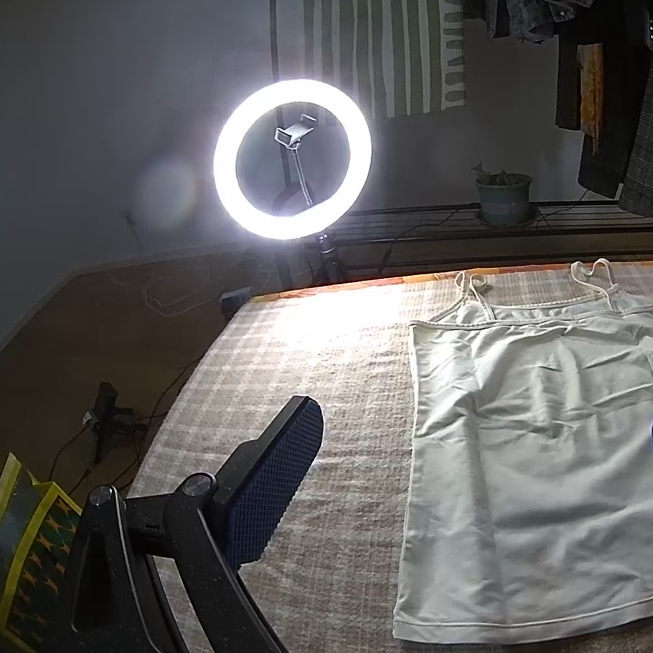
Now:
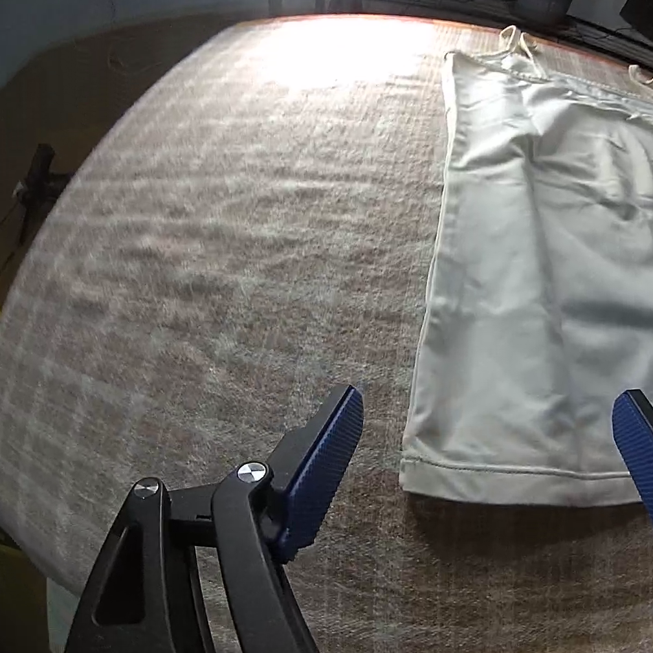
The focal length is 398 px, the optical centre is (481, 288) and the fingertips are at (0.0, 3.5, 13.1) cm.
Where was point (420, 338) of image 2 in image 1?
[401, 556]
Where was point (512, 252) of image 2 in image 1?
[457, 494]
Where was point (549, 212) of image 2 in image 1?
[488, 453]
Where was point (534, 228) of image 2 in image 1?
[472, 473]
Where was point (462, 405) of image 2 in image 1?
[428, 591]
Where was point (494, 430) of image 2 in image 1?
[446, 604]
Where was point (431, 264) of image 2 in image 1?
[406, 510]
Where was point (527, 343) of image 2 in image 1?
[466, 552]
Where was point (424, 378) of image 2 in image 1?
[404, 578]
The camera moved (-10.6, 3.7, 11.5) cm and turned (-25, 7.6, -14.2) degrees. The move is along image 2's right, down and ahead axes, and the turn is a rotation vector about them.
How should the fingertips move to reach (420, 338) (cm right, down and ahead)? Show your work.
In image 1: (401, 556)
Lens distortion: too large to triangulate
Depth ≈ 18.6 cm
Right of the camera = (x - centre x) · depth / focal length = (420 - 481) · 18.6 / 398 = -2.9 cm
Down from the camera = (y - centre y) · depth / focal length = (338 - 288) · 18.6 / 398 = 2.3 cm
From the fingertips = (right, down, depth) - fingertips = (-2.9, 2.3, 18.6) - (0.0, 3.5, 13.1) = (-2.9, -1.2, 5.5) cm
Between the fingers? no
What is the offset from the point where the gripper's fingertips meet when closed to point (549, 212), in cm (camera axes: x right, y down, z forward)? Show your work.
In image 1: (488, 453)
Lens distortion: small
Without the rotation = (488, 453) rotated by (25, -7.6, 14.2) degrees = (419, 263)
Shift in x = 419 - 549 = -130 px
Pixels from centre = 419 - 481 = -62 px
Depth = (focal length · move right - pixels from centre · move ahead) / shift = (398 · (-10.6) - (-62) · 11.5) / (-130) = (-4218.8 - (-713)) / (-130) = -3505.8 / (-130) = 27.0 cm
Right of the camera ≈ 4.7 cm
Down from the camera ≈ -5.3 cm
From the fingertips = (right, down, depth) - fingertips = (4.7, -5.3, 27.0) - (0.0, 3.5, 13.1) = (4.7, -8.8, 13.9) cm
Between the fingers? no
